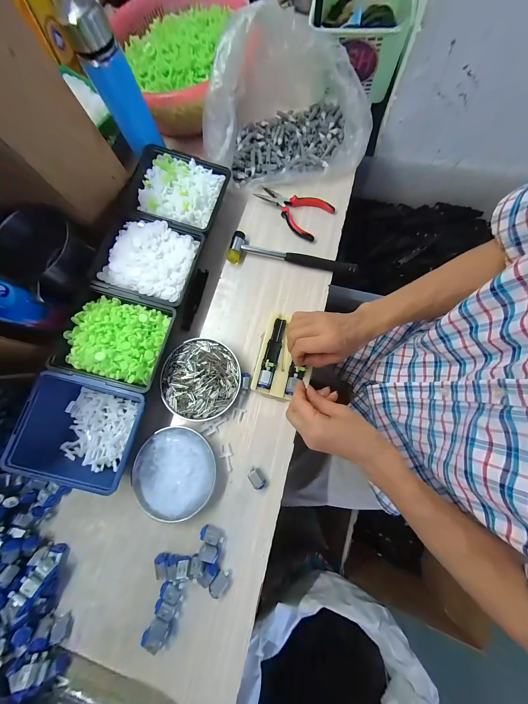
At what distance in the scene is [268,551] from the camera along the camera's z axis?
34.1cm

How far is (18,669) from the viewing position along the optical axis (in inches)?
12.05

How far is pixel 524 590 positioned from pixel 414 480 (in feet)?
0.424

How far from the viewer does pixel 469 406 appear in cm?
27.3

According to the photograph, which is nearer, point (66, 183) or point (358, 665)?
point (66, 183)

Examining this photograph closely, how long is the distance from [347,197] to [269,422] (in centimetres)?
45.6

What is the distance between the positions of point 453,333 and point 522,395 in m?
0.109

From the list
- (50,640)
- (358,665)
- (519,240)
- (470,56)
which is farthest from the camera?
(358,665)

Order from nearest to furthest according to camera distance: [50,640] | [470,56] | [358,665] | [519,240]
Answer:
[519,240]
[50,640]
[470,56]
[358,665]

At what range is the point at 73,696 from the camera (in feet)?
1.042

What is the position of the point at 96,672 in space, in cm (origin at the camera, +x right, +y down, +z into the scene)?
(-23.4, 44.7, 32.8)

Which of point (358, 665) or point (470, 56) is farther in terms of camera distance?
point (358, 665)

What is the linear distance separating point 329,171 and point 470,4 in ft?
0.881

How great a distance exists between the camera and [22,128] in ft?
0.980

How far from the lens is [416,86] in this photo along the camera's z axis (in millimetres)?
437

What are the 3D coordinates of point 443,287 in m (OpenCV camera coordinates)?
(0.253, -0.091, 0.330)

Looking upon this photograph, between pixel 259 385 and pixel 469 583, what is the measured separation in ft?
1.042

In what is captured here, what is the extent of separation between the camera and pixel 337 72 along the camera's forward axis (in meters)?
0.414

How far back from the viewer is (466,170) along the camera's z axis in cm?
54.7

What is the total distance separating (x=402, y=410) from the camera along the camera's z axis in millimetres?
372

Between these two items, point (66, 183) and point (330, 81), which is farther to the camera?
point (330, 81)

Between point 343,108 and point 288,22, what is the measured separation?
0.496 ft

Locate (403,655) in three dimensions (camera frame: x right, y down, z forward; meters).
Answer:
(0.244, 0.532, 0.412)
